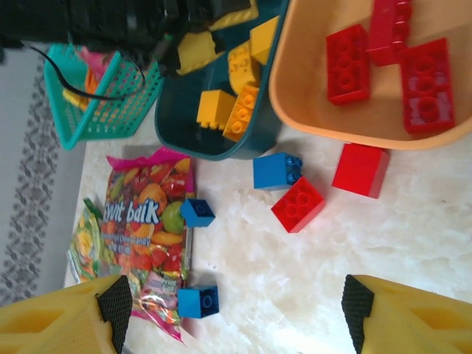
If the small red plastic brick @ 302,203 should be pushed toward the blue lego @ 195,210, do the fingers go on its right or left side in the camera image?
right
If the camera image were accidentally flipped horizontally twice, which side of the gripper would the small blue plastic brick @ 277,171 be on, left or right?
right
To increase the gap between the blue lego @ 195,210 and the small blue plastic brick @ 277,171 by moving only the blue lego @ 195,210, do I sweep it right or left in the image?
left
